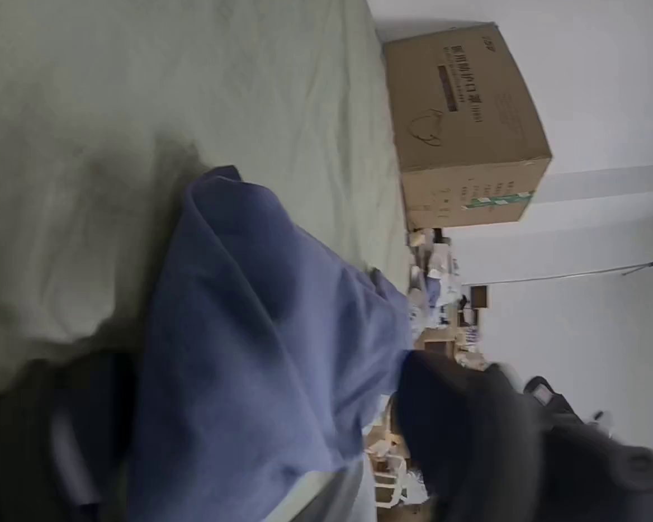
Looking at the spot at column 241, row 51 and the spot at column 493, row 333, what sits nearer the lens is the spot at column 241, row 51.
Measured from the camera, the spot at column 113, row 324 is 8 centimeters away.
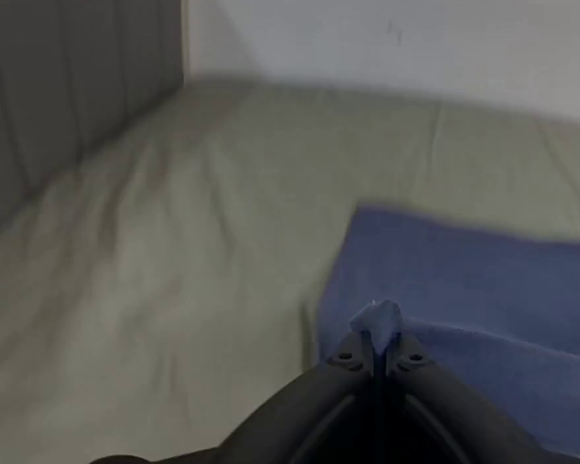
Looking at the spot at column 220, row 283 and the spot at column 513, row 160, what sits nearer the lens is the spot at column 220, row 283.
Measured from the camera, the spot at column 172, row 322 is 37 centimeters away.
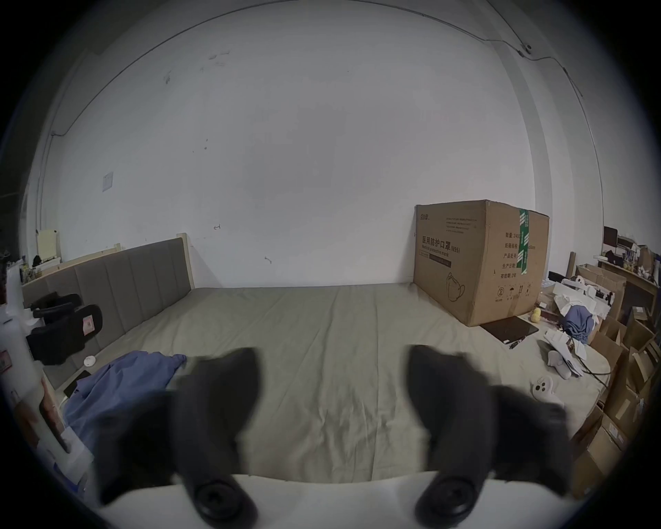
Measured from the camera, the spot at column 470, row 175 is 105 centimeters away.
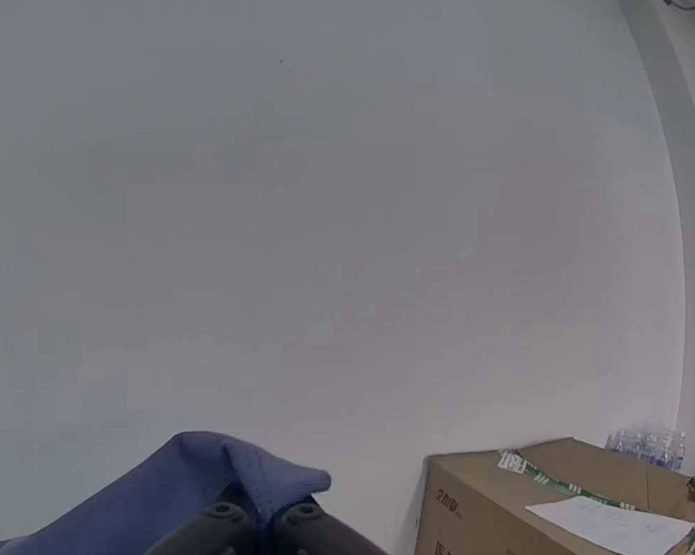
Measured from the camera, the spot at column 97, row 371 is 71 centimeters away.
